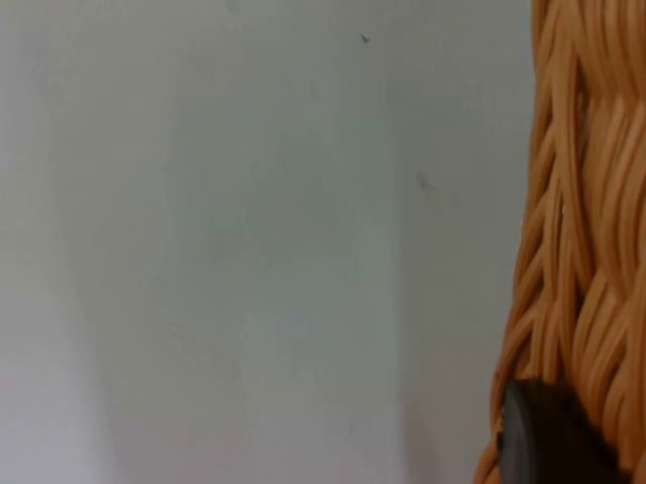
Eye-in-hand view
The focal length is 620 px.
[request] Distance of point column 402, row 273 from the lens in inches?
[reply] 10.0 inches
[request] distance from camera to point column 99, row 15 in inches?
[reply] 8.2 inches
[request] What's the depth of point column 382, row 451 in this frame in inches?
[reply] 9.9 inches
